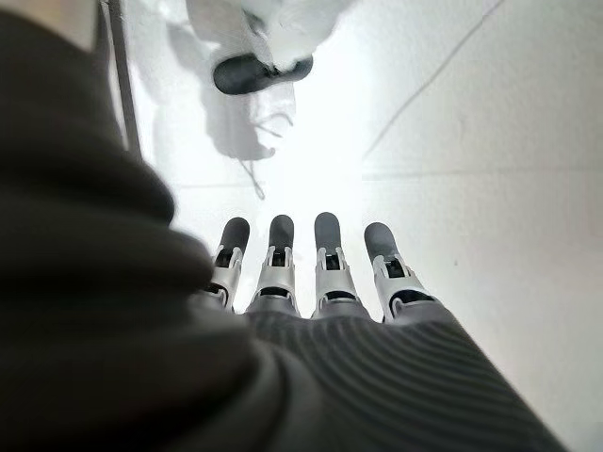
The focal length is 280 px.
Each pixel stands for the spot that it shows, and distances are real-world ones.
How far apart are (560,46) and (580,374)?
76.5cm

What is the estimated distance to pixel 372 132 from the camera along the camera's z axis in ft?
1.732

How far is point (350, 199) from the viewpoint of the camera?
1.805 feet

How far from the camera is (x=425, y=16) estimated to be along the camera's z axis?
0.484 meters

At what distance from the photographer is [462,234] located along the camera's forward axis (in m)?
0.583

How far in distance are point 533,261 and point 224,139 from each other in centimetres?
69.6

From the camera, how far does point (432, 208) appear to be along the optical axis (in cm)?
56.8

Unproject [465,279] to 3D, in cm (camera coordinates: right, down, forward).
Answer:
(40.6, 10.9, 60.6)

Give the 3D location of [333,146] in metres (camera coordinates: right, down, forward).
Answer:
(0.103, -0.156, 0.526)

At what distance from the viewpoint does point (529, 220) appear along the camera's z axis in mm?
579

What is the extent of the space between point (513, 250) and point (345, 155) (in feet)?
1.384

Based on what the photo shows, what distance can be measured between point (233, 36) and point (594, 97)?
68.5cm

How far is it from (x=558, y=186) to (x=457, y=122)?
26.0 cm

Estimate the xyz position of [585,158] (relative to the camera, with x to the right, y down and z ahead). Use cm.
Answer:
(61.5, -14.1, 54.4)

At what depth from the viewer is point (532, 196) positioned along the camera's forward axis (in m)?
0.567

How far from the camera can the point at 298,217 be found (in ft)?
1.781

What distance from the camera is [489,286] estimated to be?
612mm

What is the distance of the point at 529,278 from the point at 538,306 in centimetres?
8.0
